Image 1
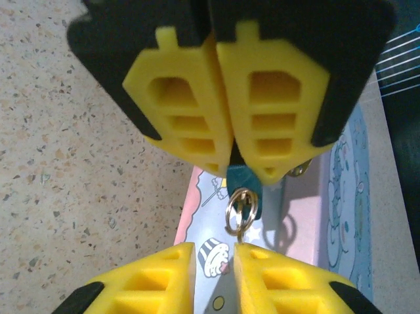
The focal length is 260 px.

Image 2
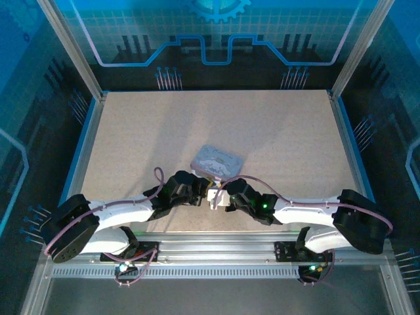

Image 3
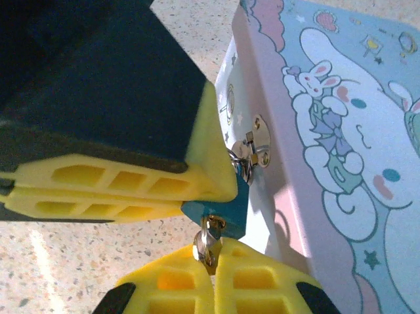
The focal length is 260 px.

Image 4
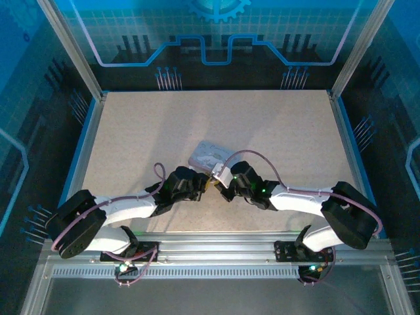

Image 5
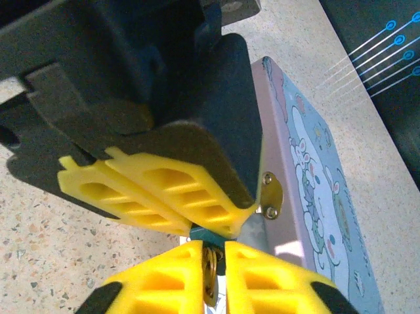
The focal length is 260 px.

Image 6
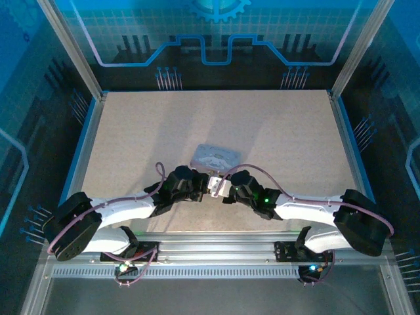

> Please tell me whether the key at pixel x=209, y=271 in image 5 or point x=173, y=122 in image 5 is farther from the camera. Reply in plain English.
Between the key at pixel x=209, y=271 in image 5 and point x=173, y=122 in image 5, the greater distance from the camera belongs to the key at pixel x=209, y=271 in image 5.
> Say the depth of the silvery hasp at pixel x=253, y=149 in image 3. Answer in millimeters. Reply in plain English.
The estimated depth of the silvery hasp at pixel x=253, y=149 in image 3 from the camera is 113 mm.
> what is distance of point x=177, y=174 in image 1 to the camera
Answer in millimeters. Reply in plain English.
The distance between the lens and point x=177, y=174 in image 1 is 178 mm.
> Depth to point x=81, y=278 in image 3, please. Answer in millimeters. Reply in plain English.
Point x=81, y=278 in image 3 sits 154 mm from the camera.
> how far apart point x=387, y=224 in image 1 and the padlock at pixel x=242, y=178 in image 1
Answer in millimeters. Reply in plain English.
The estimated distance from the padlock at pixel x=242, y=178 in image 1 to point x=387, y=224 in image 1 is 459 mm.
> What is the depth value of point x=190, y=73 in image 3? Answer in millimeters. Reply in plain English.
Relative to the camera, point x=190, y=73 in image 3 sits at a depth of 76 mm.
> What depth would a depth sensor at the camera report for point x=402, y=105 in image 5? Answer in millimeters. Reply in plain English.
From the look of it, point x=402, y=105 in image 5 is 511 mm from the camera.
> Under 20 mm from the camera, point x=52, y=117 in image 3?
no
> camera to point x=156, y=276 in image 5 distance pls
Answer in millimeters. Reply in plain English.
Point x=156, y=276 in image 5 has a depth from the camera of 72 mm.
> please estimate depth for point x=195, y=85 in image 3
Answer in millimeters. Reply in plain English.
Point x=195, y=85 in image 3 lies at roughly 75 mm from the camera.
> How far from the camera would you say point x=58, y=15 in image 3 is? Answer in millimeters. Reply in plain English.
The distance between the lens and point x=58, y=15 in image 3 is 59 mm.
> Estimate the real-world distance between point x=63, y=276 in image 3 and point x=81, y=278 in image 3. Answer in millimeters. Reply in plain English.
The actual distance between point x=63, y=276 in image 3 and point x=81, y=278 in image 3 is close to 10 mm.
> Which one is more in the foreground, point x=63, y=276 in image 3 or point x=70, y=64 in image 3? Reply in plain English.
In the comparison between point x=63, y=276 in image 3 and point x=70, y=64 in image 3, the closer to the camera is point x=70, y=64 in image 3.
